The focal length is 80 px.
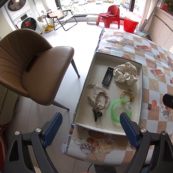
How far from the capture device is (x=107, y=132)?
22.4cm

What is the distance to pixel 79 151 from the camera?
8.36 inches

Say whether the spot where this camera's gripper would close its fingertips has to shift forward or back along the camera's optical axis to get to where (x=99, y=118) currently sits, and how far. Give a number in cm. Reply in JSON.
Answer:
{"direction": "forward", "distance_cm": 12.9}

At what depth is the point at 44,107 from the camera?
899 mm

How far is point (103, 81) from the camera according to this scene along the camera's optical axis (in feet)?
0.982

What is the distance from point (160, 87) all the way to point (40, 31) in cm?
261.0

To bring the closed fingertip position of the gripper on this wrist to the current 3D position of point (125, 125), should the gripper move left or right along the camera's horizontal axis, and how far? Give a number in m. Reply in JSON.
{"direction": "right", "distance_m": 0.042}

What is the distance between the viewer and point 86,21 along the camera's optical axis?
1.633 m

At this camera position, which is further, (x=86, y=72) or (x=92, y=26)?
(x=92, y=26)

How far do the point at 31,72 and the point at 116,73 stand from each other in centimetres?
61.2

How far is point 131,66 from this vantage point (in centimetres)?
26.0

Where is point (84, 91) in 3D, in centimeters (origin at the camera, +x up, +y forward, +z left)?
(-1.7, 28.6, 0.7)

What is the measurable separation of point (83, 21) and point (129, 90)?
2.201 m

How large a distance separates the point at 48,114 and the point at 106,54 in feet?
2.892

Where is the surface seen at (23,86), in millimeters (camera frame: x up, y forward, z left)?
(8, 518, 511)

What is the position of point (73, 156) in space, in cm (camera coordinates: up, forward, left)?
(-24.1, 20.7, 5.0)

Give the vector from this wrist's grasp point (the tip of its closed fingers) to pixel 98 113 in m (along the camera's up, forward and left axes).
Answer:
(-0.046, 0.130, -0.031)

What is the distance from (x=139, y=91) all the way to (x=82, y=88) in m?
0.713

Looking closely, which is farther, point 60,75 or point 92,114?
point 60,75

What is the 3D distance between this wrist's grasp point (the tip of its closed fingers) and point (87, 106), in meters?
0.152

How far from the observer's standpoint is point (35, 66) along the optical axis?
55.9 cm

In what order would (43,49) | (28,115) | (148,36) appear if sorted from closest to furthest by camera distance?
(43,49) → (28,115) → (148,36)

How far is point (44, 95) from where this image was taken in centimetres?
45.4

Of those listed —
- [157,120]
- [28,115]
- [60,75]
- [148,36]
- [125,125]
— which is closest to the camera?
[125,125]

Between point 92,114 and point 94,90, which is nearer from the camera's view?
point 92,114

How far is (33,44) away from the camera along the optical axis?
54.2cm

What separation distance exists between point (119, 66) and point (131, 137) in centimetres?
27.5
